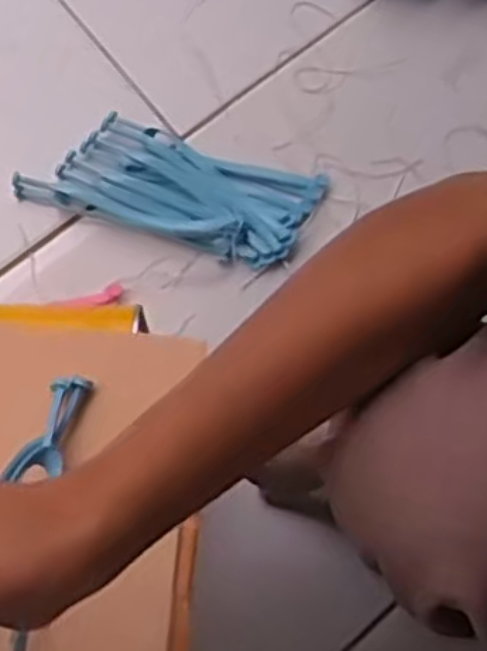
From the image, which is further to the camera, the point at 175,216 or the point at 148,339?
the point at 175,216

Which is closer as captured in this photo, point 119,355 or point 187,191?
point 119,355

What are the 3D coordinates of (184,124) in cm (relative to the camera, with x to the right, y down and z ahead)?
(-5.3, -17.8, 75.1)

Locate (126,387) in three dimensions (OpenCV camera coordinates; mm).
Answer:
(-61, 31, 459)

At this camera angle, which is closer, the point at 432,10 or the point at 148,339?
the point at 148,339

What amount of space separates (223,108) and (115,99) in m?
0.096

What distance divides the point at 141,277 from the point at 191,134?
0.137m

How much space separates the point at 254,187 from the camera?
72.7 cm

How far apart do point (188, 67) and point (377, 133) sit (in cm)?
17.8

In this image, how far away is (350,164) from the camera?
739 millimetres

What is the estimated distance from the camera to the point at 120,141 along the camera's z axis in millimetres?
725

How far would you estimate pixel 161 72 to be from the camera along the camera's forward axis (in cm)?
74.5

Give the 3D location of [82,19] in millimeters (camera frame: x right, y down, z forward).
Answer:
(-149, -282, 764)

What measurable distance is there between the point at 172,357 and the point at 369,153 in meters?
0.354

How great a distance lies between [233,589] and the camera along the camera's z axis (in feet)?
2.423

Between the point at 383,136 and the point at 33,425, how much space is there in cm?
42.1

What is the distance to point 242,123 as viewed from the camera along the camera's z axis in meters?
0.739

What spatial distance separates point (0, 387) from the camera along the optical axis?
1.534ft

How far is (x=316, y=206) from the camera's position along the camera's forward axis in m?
0.730

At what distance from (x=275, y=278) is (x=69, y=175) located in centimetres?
19.5

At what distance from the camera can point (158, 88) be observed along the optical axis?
74.6 centimetres
